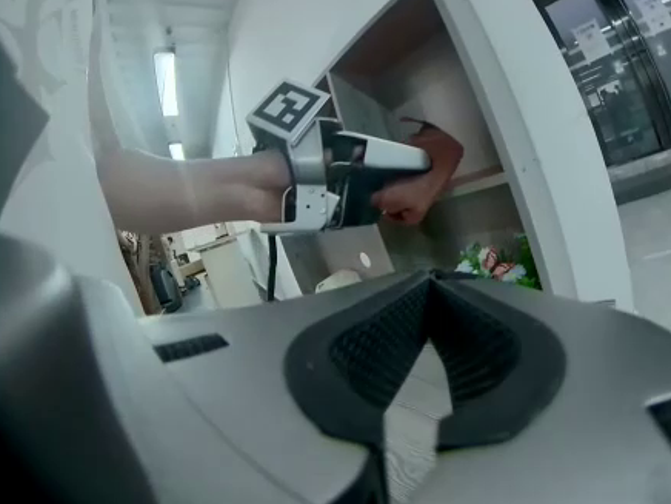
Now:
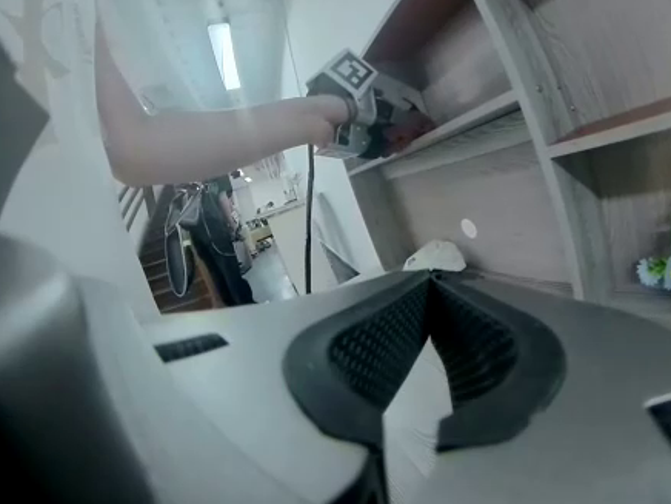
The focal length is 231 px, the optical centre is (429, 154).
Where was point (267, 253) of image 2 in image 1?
[196, 291]
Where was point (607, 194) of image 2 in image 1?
[438, 236]
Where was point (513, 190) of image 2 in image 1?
hidden
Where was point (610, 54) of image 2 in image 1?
hidden
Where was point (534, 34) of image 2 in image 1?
[385, 132]
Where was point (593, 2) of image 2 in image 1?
[422, 111]
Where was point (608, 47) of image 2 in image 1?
hidden
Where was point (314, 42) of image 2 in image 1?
[252, 88]
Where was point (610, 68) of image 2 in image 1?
hidden
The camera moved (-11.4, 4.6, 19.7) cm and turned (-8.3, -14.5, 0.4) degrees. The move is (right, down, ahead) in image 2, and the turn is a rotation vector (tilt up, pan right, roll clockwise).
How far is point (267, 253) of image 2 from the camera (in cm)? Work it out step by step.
Match in image 1: (196, 291)
Lens distortion: too large to triangulate
Estimated depth ≈ 352.1 cm
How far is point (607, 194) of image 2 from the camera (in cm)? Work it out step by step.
Match in image 1: (438, 236)
Lens distortion: too large to triangulate
Estimated depth ≈ 28.5 cm
